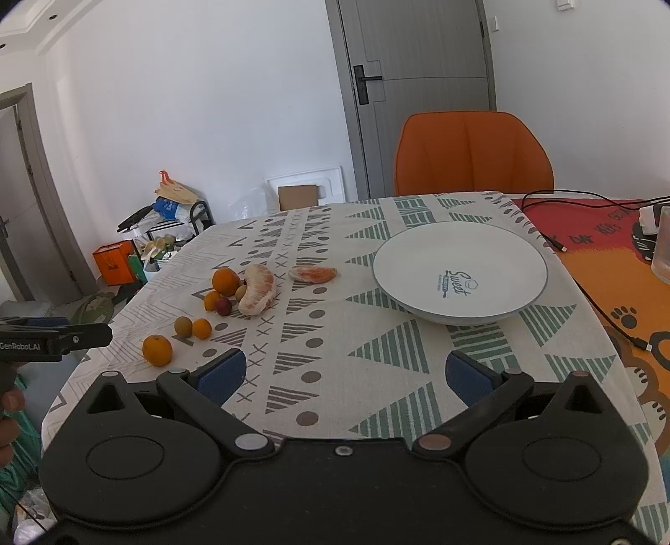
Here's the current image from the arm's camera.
Given the spot at (330, 220) and the spot at (596, 261), the farther one from the lens is the spot at (330, 220).
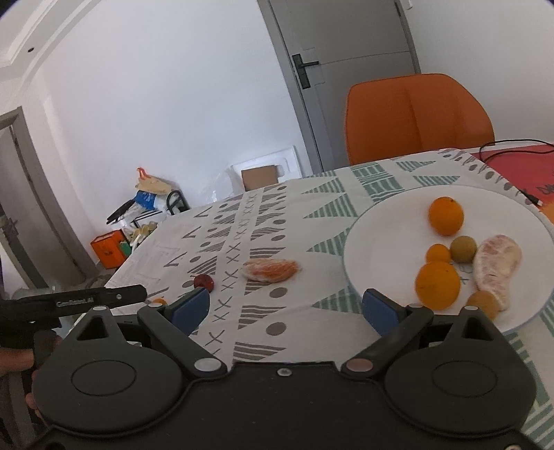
Given the spot at (228, 200) and the spot at (95, 90), the farther one from the lens is the spot at (95, 90).
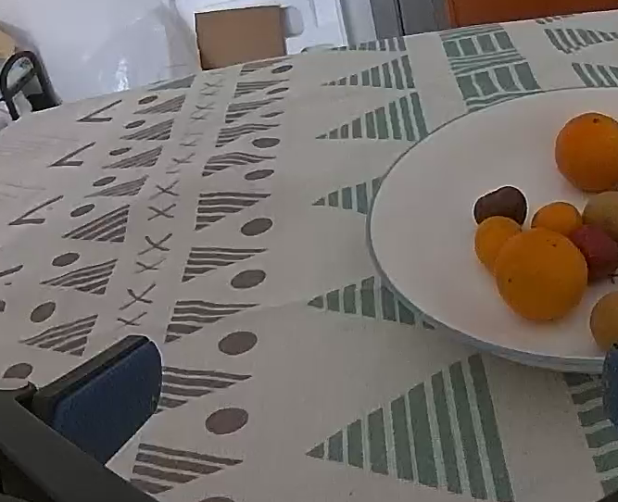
Given the spot at (365, 178) and the spot at (596, 179), the farther one from the lens is the spot at (365, 178).
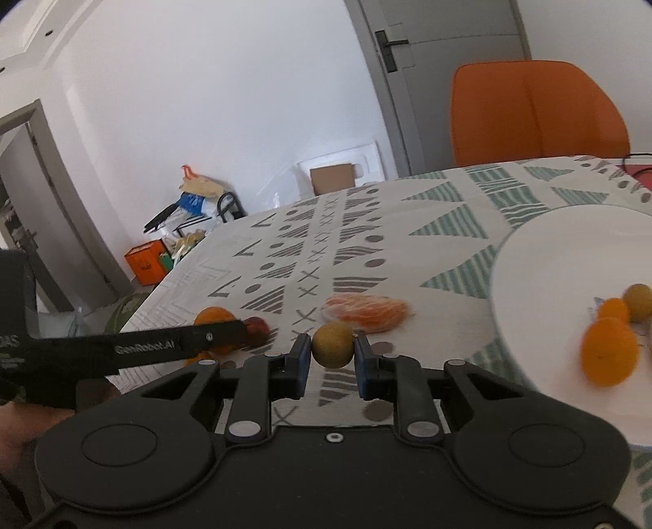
Given the spot at (409, 333) and the spot at (257, 95), the farther one from the lens is the spot at (257, 95).
